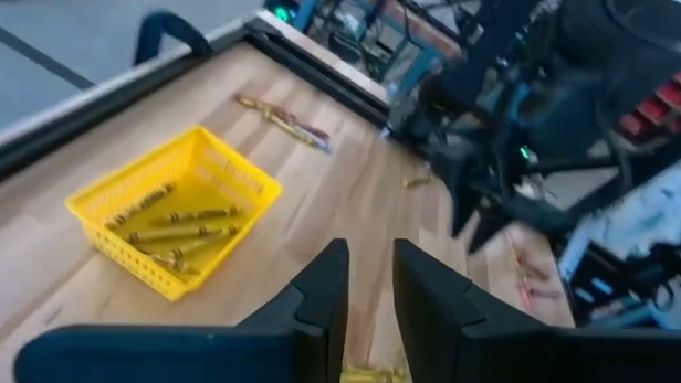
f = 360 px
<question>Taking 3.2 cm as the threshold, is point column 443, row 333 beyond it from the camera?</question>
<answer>Yes.</answer>
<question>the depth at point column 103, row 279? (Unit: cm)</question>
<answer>28.7 cm.</answer>
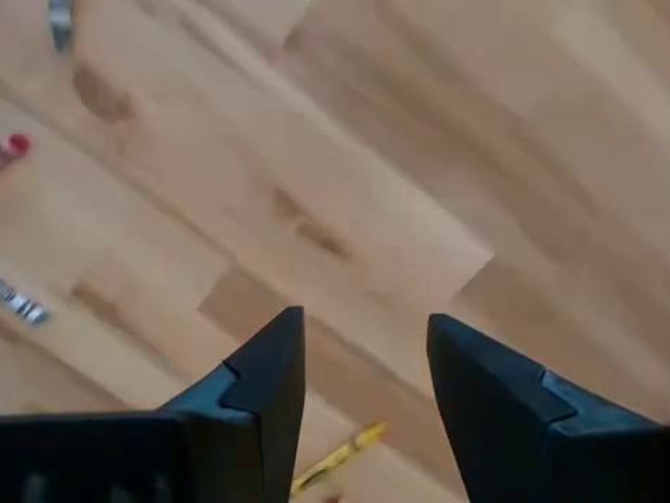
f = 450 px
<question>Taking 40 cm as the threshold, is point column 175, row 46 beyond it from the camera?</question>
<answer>No.</answer>
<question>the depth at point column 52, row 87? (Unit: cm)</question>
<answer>22.1 cm.</answer>
